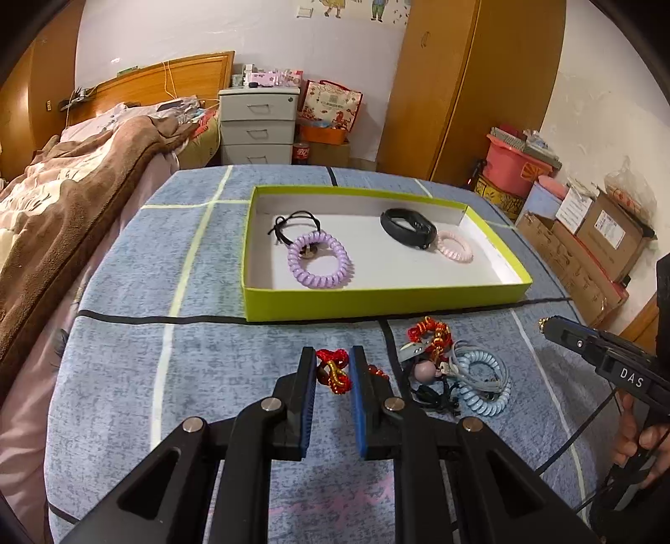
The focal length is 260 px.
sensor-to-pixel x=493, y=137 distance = 31.4 inches.
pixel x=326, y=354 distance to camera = 5.1 inches.
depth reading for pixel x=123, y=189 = 16.5 inches.
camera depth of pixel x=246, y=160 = 46.7 inches.
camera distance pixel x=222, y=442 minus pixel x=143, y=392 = -2.2 inches.
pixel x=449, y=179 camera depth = 40.2 inches.
